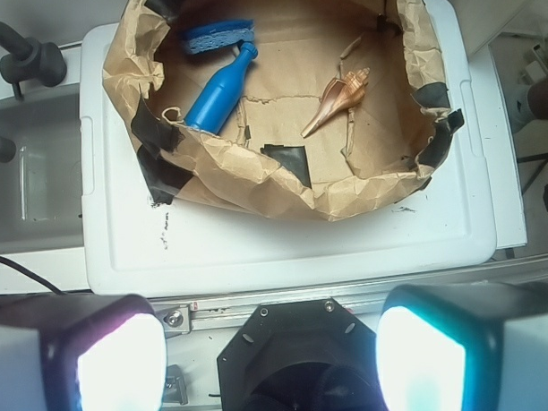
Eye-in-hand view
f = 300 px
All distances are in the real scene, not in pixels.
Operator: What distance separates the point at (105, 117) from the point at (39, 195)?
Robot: 120 mm
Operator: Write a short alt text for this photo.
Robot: Seashell, blue bottle and blue brush-like item in a taped container
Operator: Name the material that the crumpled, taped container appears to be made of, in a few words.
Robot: Brown paper
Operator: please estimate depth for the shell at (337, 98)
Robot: 291 mm
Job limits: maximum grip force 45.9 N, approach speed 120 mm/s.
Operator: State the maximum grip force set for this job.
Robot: 45.9 N
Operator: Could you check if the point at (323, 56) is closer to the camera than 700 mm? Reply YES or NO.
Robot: YES
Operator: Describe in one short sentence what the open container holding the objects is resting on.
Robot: It rests on a white plastic surface with rounded corners.
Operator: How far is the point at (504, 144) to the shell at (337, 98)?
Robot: 191 mm
